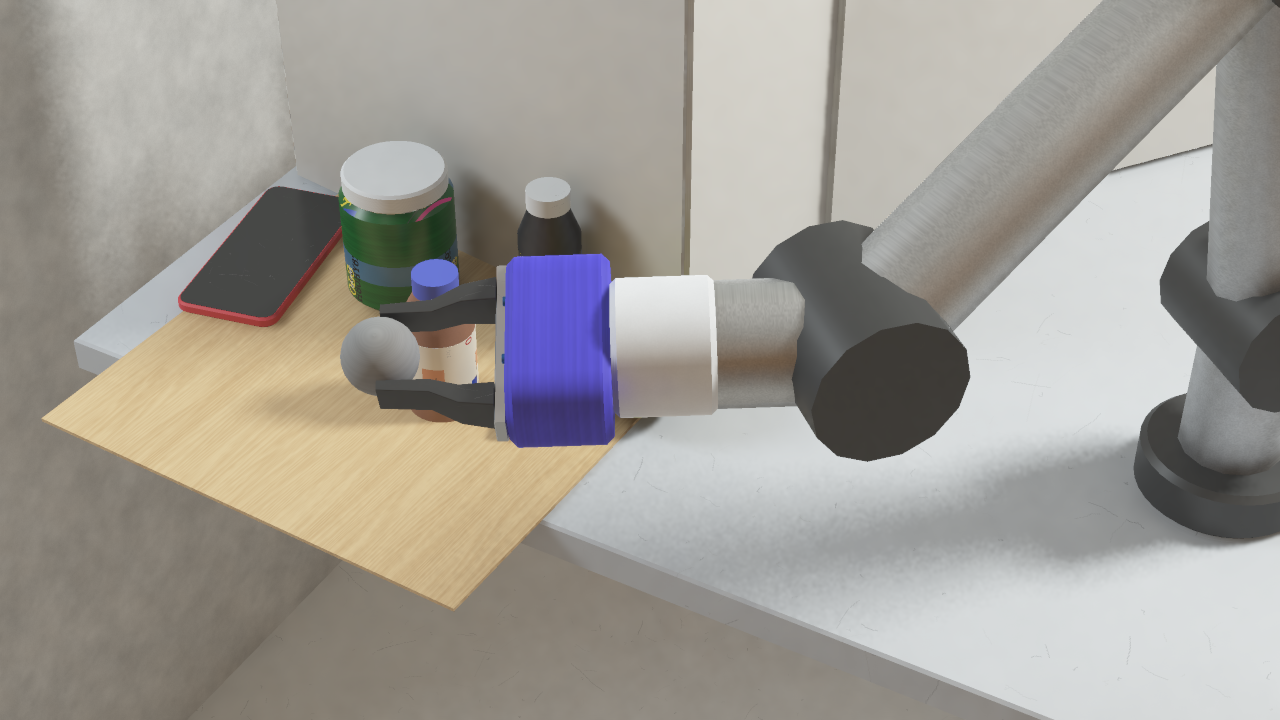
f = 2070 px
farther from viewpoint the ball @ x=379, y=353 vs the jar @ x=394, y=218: the jar
